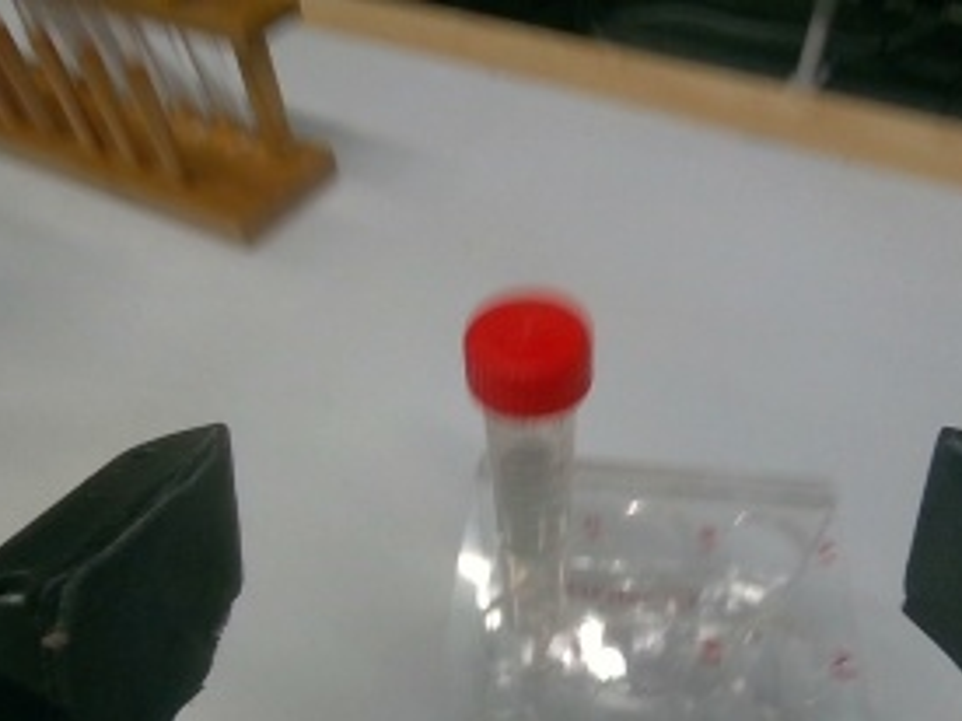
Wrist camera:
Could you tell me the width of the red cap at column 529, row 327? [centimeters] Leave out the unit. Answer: 1.9
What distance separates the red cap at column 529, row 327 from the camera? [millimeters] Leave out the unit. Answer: 121
